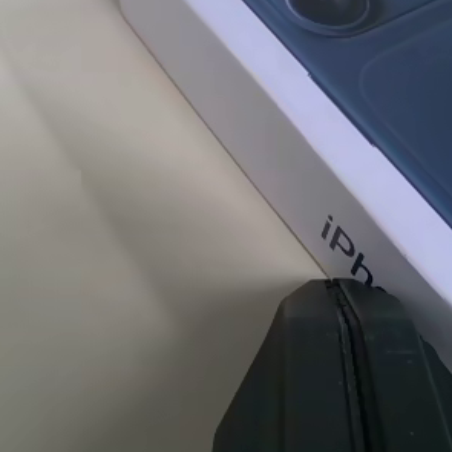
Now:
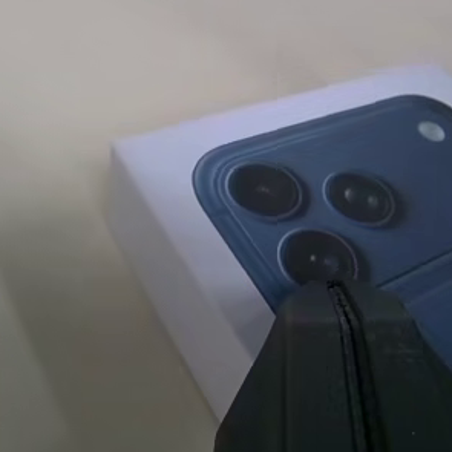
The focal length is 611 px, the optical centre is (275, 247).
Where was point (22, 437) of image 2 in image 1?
[69, 194]
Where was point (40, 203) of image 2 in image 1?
[70, 0]
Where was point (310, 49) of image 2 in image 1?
out of view
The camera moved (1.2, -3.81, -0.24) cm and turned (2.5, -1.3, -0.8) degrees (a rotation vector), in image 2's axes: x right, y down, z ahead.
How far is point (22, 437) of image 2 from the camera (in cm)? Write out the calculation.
Match in image 1: (69, 194)
Lens distortion: small
Corrected for the turn = (69, 194) rotated by (-2.5, 1.3, 0.8) degrees = (85, 218)
Shift in y = 218 - 437 = -219 px
Pixels from centre = 218 - 247 = -29 px
Depth = (focal length * move down - pixels from centre * move ahead) / shift = (611 * (-3.81) - (-29) * (-0.24)) / (-219) = (-2327.91 - 6.96) / (-219) = -2334.87 / (-219) = 10.7 cm
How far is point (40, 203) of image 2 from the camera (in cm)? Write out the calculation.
Match in image 1: (70, 0)
Lens distortion: small
Corrected for the turn = (70, 0) rotated by (-2.5, 1.3, 0.8) degrees = (92, 29)
Shift in y = 29 - 203 = -174 px
Pixels from centre = 29 - 247 = -218 px
Depth = (focal length * move down - pixels from centre * move ahead) / shift = (611 * (-3.81) - (-218) * (-0.24)) / (-174) = (-2327.91 - 52.32) / (-174) = -2380.23 / (-174) = 13.7 cm
